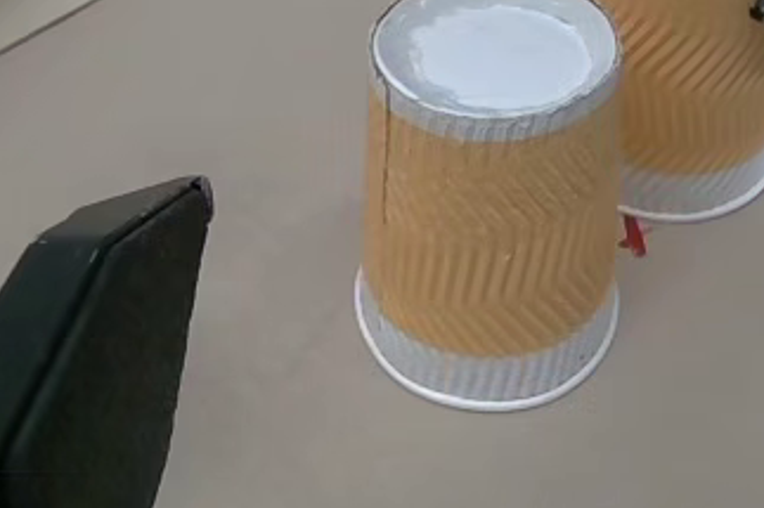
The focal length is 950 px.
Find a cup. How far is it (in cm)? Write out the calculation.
Location: (483, 284)
Opposite edges: (368, 190), (617, 192)
Size in pixels = √((617 − 368)² + (192 − 190)²) = 249 px
Physical size ≈ 5.4 cm
Depth = focal length × physical size / size in pixels = 950 × 5.4 / 249 = 20.6 cm
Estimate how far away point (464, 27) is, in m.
0.202
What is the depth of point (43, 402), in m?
0.063
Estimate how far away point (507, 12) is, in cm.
20.6
